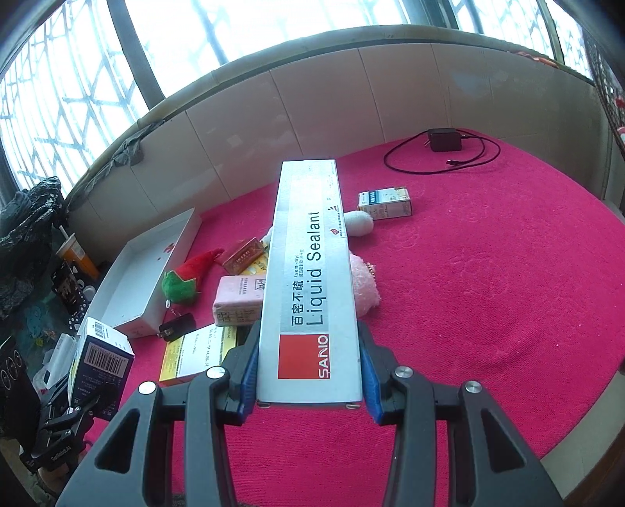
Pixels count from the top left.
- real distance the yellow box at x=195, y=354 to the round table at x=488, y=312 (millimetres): 275
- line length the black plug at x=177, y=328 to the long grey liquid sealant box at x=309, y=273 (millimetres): 203
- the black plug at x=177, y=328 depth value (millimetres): 238
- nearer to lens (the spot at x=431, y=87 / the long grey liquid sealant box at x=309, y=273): long grey liquid sealant box at x=309, y=273
